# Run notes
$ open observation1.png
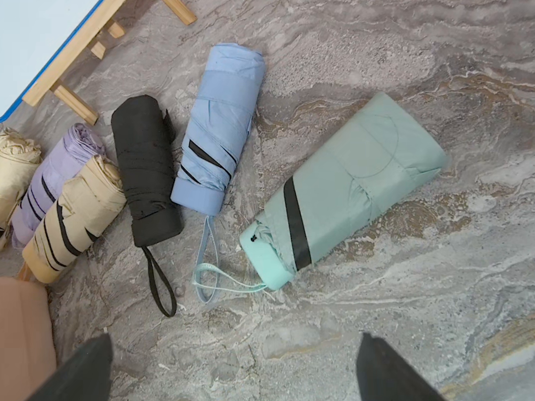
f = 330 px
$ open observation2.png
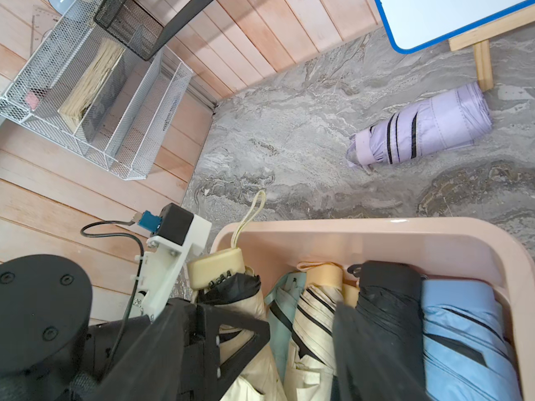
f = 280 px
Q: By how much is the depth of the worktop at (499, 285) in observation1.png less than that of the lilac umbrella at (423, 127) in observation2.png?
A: 5.0 in.
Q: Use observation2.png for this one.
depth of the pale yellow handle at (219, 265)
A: ~9.5 in.
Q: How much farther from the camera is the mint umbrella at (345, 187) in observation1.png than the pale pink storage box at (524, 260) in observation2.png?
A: 3.5 in.
